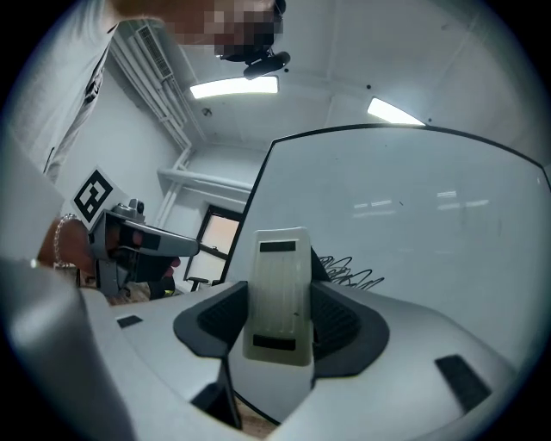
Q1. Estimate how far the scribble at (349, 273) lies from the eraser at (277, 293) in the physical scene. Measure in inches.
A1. 7.6

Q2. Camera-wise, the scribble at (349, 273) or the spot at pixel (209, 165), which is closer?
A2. scribble at (349, 273)

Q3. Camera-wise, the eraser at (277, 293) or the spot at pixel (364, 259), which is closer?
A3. eraser at (277, 293)

